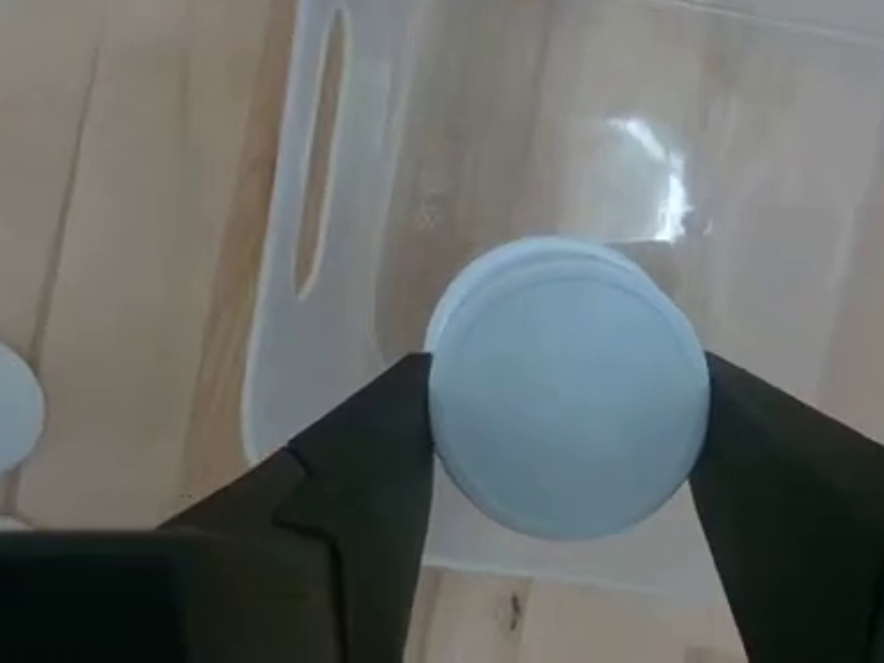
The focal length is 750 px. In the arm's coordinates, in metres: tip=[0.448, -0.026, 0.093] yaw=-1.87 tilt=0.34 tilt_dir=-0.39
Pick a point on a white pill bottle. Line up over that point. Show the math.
White pill bottle: at (569, 387)
Where the gripper would land: (557, 384)
Gap right in the picture ≈ 0.000 m
Gap up in the picture ≈ 0.001 m
Picture right, in the arm's axes = (cos(yaw), sin(yaw)) = (cos(-1.87), sin(-1.87)) = (-0.295, -0.956)
Picture up, in the arm's axes = (-sin(yaw), cos(yaw)) = (0.956, -0.295)
Move = gap right × picture right + gap up × picture up = 0.000 × (-0.295, -0.956) + 0.001 × (0.956, -0.295) = (0.001, 0.000) m
Target = tip + move = (0.448, -0.026) + (0.001, 0.000) = (0.449, -0.026) m
Distance to move = √(0.001² + 0.000²) = 0.001 m
Lined up already (within 0.02 m)? 0.001 < 0.02, so yes
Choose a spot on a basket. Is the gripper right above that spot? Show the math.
Basket: at (673, 201)
Where the gripper would land: (557, 384)
Gap right in the picture ≈ 0.046 m
Gap up in the picture ≈ 0.032 m
Picture right, in the arm's axes = (cos(yaw), sin(yaw)) = (cos(-1.87), sin(-1.87)) = (-0.295, -0.956)
Picture up, in the arm's axes = (-sin(yaw), cos(yaw)) = (0.956, -0.295)
Move = gap right × picture right + gap up × picture up = 0.046 × (-0.295, -0.956) + 0.032 × (0.956, -0.295) = (0.017, -0.053) m
Target = tip + move = (0.448, -0.026) + (0.017, -0.053) = (0.465, -0.079) m
Distance to move = √(0.017² + (-0.053)²) = 0.056 m
Lined up (within 0.02 m)? 0.056 ≥ 0.02, so no
